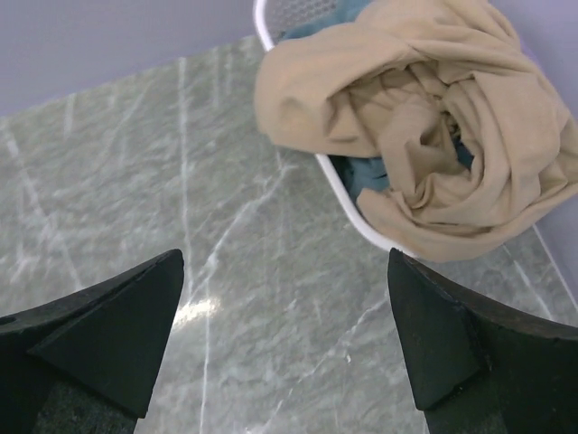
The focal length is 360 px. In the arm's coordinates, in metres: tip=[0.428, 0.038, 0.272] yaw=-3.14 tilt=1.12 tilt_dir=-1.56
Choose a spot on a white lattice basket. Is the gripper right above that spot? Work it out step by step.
White lattice basket: pixel (275, 17)
Where the gripper would land: (299, 286)
Error right in the picture ≈ -0.027 m
Error up in the picture ≈ 0.299 m
Picture right, in the arm's axes = (cos(yaw), sin(yaw)) = (cos(-3.14), sin(-3.14)) = (-1.000, -0.002)
Picture up, in the arm's axes = (-sin(yaw), cos(yaw)) = (0.002, -1.000)
Move = error right × picture right + error up × picture up = -0.027 × (-1.000, -0.002) + 0.299 × (0.002, -1.000) = (0.028, -0.299) m
New position = tip + move = (0.428, 0.038) + (0.028, -0.299) = (0.456, -0.261) m
Distance to move = √(0.028² + (-0.299)²) = 0.300 m
Lined up (within 0.02 m)? 0.300 ≥ 0.02, so no
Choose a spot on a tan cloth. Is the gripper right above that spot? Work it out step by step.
Tan cloth: pixel (384, 85)
Where the gripper would land: (299, 286)
Error right in the picture ≈ 0.077 m
Error up in the picture ≈ 0.166 m
Picture right, in the arm's axes = (cos(yaw), sin(yaw)) = (cos(-3.14), sin(-3.14)) = (-1.000, -0.002)
Picture up, in the arm's axes = (-sin(yaw), cos(yaw)) = (0.002, -1.000)
Move = error right × picture right + error up × picture up = 0.077 × (-1.000, -0.002) + 0.166 × (0.002, -1.000) = (-0.077, -0.166) m
New position = tip + move = (0.428, 0.038) + (-0.077, -0.166) = (0.351, -0.128) m
Distance to move = √((-0.077)² + (-0.166)²) = 0.183 m
Lined up (within 0.02 m)? 0.183 ≥ 0.02, so no
